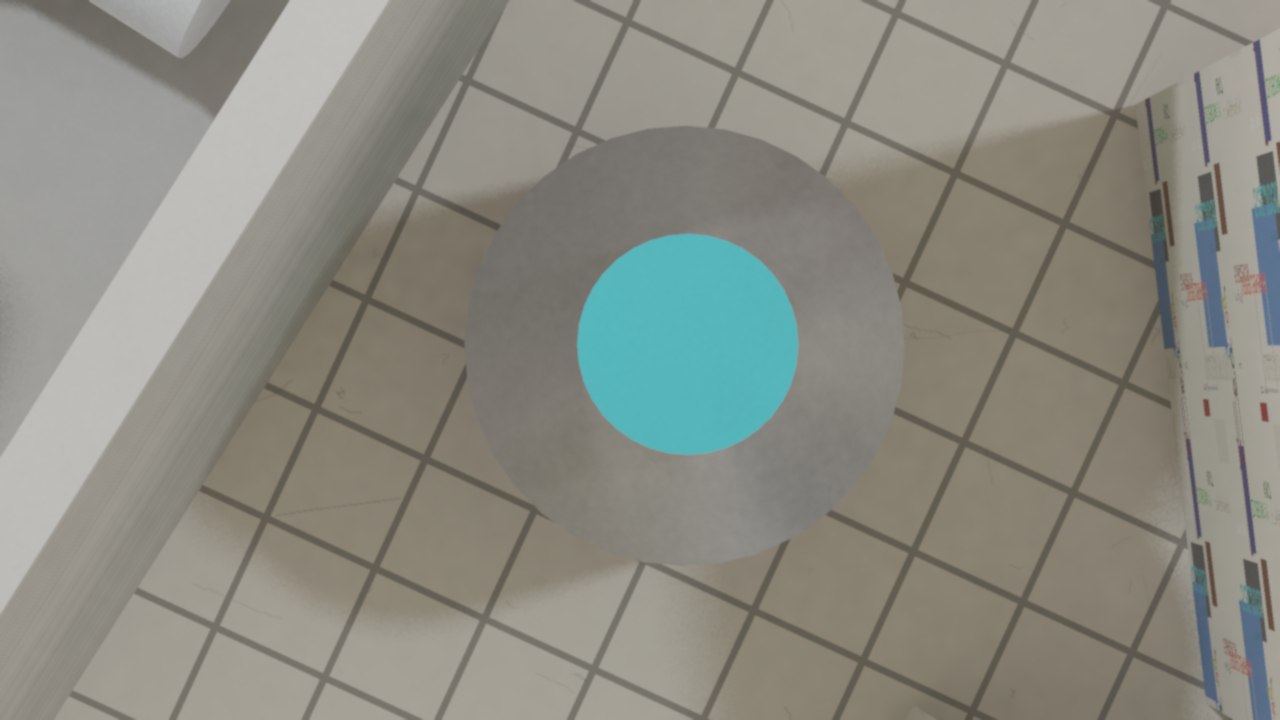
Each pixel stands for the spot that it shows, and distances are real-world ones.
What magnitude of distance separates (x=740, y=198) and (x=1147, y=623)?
0.466ft

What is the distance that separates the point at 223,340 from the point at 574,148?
125 millimetres

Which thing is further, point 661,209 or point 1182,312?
point 1182,312

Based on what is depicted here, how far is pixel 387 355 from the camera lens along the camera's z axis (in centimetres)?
67.9

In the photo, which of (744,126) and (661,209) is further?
(744,126)

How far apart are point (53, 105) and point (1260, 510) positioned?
8.53 inches

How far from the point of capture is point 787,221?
0.577m

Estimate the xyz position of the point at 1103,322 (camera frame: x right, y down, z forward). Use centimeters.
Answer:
(7.8, -0.6, 67.9)

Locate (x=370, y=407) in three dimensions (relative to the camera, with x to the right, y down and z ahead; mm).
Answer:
(-45, 8, 679)

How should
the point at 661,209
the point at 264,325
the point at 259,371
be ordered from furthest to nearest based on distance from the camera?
1. the point at 259,371
2. the point at 264,325
3. the point at 661,209

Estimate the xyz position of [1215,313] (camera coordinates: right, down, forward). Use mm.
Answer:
(87, -7, 613)

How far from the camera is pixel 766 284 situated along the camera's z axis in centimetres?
54.9

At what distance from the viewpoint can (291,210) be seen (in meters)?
0.550

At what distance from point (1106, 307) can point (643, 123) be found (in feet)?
0.274

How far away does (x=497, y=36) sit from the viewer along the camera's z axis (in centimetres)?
67.9

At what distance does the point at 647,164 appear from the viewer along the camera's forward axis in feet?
1.908

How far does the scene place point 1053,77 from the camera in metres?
0.679

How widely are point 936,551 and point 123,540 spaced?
14.7cm

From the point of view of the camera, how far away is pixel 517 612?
2.227 ft

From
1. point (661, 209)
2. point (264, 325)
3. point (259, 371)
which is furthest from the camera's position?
point (259, 371)

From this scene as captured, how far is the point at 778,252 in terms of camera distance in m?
0.571

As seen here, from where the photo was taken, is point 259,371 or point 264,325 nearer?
point 264,325

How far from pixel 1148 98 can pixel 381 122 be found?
0.138 metres
